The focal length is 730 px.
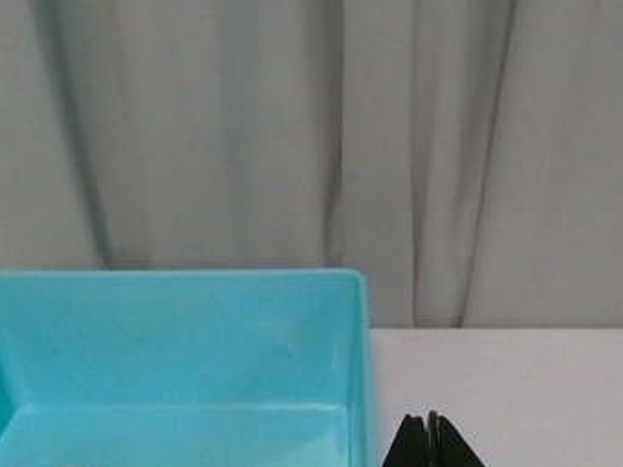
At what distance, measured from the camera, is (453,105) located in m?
0.465

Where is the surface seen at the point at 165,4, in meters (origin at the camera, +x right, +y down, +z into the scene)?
(-0.082, -0.129, 0.422)

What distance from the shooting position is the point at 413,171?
48.4 centimetres

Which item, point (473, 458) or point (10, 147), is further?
point (10, 147)

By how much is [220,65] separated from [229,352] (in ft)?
0.577

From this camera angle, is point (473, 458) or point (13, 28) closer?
point (473, 458)

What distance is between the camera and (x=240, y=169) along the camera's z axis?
0.481 metres

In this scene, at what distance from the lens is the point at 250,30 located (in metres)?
0.433

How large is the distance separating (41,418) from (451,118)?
0.329m

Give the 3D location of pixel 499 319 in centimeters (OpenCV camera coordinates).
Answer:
(14.4, 6.6, 55.2)

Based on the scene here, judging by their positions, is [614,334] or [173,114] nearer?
[173,114]

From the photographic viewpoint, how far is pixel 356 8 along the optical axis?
42.1cm

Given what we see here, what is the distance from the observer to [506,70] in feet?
1.448

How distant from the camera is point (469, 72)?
45.7 cm

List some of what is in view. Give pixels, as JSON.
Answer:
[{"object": "turquoise bin", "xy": [184, 299]}]

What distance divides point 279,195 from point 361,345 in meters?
0.146

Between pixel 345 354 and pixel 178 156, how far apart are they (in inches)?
6.48

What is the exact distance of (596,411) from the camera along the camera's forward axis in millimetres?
471
